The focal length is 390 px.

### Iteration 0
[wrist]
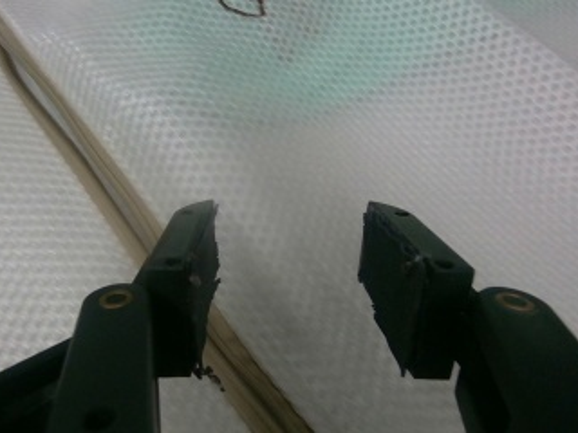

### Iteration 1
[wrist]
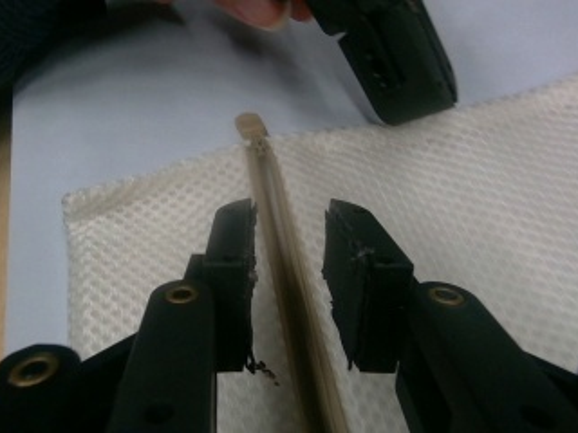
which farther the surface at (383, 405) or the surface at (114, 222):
The surface at (114, 222).
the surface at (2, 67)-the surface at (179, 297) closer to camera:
The surface at (179, 297).
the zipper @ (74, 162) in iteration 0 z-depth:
14.6 cm.
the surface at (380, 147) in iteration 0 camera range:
16.4 cm.
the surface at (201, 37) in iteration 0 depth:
16.4 cm.
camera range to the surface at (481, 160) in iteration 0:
16.5 cm.
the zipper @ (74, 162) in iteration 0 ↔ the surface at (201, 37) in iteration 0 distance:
7.5 cm.
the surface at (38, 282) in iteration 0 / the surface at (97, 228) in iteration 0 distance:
2.6 cm.
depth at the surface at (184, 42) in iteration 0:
16.3 cm.
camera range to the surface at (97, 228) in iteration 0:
13.6 cm.
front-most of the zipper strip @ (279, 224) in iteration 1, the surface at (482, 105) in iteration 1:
The zipper strip @ (279, 224) in iteration 1.
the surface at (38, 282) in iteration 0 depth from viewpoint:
12.5 cm.
